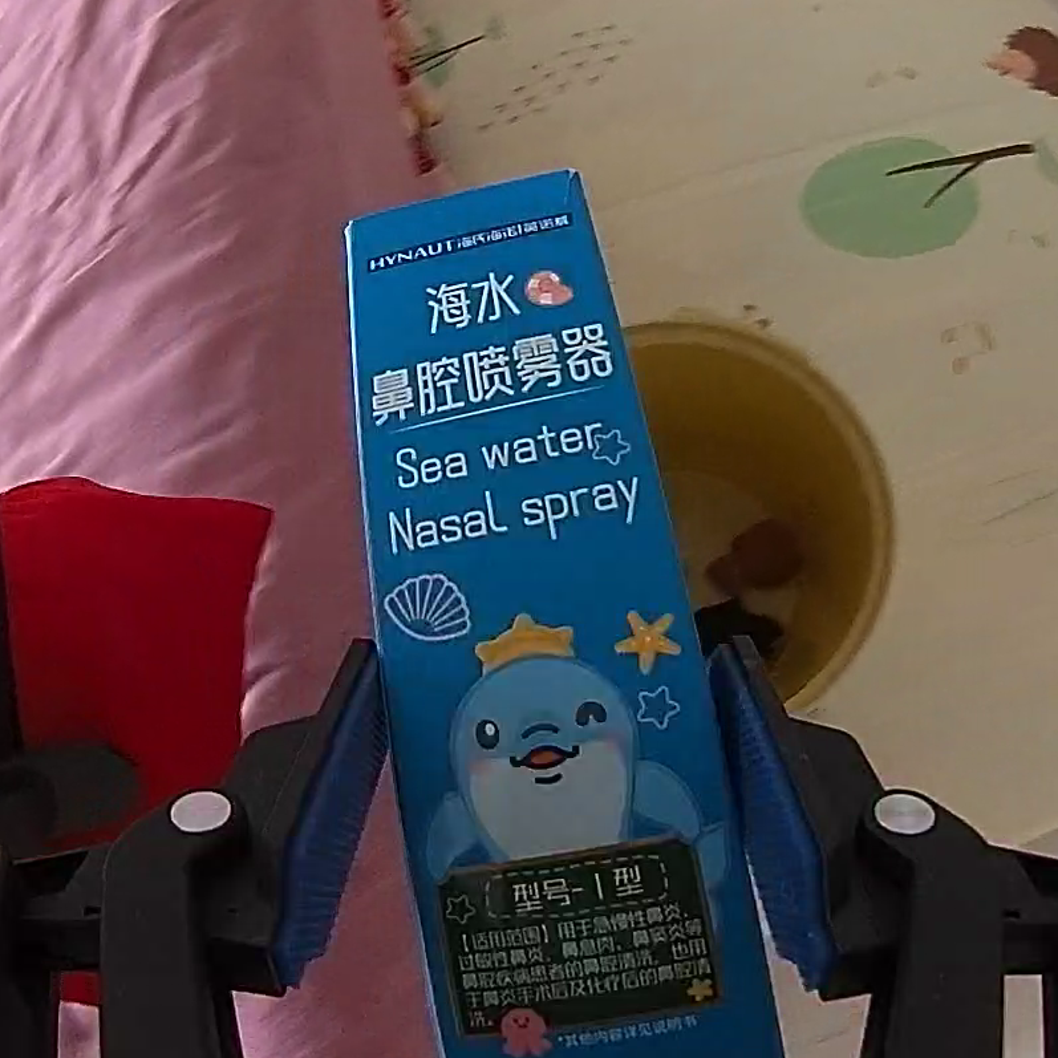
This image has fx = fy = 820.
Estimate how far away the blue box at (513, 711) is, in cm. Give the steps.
True span: about 4.4 cm
Endpoints: (391, 735), (706, 674)
Span in the image = sqrt((706 - 391)^2 + (735 - 674)^2) = 321 px
Depth = focal length * true span / span in the image = 820 * 4.4 / 321 = 11.2 cm
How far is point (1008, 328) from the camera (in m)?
0.747
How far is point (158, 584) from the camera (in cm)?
15.4
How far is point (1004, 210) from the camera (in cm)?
78.0
